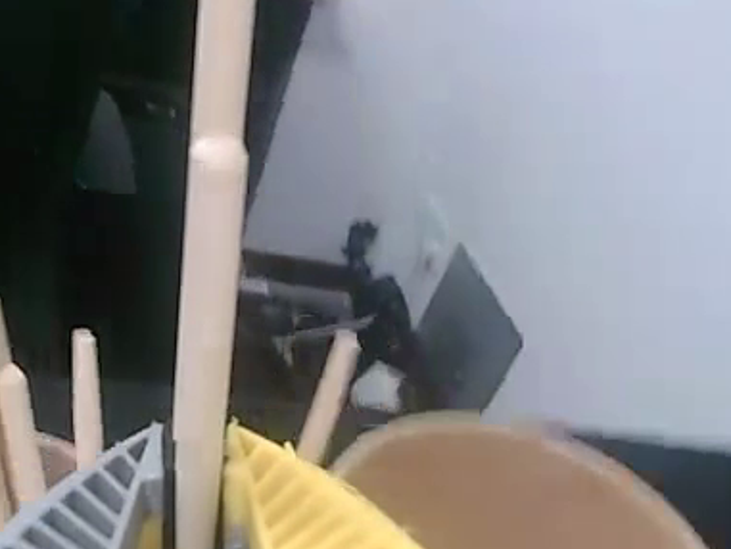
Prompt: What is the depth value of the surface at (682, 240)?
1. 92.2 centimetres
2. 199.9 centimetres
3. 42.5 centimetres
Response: 1. 92.2 centimetres

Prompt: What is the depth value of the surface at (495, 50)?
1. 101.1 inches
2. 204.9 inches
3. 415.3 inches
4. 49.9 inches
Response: 4. 49.9 inches

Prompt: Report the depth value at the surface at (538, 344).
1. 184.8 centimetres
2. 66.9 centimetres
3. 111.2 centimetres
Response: 3. 111.2 centimetres

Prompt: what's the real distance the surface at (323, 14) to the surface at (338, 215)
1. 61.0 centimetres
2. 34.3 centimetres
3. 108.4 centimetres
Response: 2. 34.3 centimetres

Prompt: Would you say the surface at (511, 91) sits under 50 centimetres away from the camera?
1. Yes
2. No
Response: 2. No

